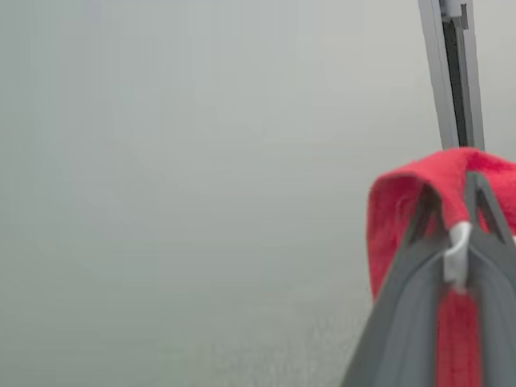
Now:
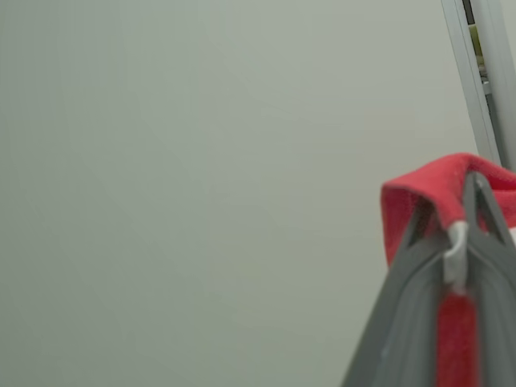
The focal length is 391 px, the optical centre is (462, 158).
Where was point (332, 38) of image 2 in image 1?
out of view
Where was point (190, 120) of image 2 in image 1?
out of view
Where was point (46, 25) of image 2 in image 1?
out of view
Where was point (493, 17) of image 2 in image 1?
out of view
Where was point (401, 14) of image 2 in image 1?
out of view
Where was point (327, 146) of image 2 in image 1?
out of view
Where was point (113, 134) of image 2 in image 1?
out of view
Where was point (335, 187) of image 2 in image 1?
out of view
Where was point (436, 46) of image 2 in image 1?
out of view
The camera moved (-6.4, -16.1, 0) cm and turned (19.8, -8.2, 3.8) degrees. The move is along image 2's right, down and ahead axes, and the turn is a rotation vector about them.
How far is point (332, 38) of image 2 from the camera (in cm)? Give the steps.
Match in image 1: out of view, so can't triangulate
Estimated depth ≈ 47.1 cm
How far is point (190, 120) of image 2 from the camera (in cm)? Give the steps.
Match in image 1: out of view, so can't triangulate
Estimated depth ≈ 42.8 cm
